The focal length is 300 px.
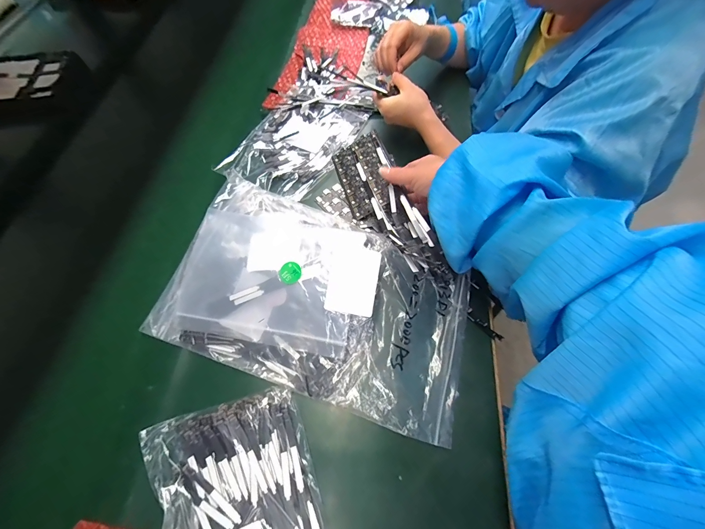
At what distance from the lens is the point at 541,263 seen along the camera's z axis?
0.769 ft

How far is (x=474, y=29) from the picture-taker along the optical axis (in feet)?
1.664

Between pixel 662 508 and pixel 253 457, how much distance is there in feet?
0.952

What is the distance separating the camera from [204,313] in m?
0.344

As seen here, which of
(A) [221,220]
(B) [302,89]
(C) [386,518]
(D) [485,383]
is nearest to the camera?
(C) [386,518]

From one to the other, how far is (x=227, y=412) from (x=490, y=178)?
33.5cm

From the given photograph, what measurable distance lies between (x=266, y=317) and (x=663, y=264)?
1.083 feet

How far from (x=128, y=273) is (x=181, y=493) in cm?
30.5

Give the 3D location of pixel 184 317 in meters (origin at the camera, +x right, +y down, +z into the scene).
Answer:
(-0.192, 0.061, 0.346)

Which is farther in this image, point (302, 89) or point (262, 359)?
point (302, 89)

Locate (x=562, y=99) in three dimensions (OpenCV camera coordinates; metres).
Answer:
(0.214, -0.168, 0.309)

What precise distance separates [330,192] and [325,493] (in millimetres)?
360

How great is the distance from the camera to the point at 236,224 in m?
0.370

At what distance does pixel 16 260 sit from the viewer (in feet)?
1.486

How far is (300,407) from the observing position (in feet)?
1.031

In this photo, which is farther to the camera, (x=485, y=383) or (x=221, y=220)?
(x=221, y=220)

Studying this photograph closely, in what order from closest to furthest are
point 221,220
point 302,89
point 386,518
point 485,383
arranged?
point 386,518
point 485,383
point 221,220
point 302,89

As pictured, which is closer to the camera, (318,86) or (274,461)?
(274,461)

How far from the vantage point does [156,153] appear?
1.702ft

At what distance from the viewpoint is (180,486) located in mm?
284

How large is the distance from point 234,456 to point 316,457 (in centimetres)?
7.8

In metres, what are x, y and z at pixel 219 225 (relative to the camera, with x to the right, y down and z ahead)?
(-0.162, -0.048, 0.372)

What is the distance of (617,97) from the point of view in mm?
279
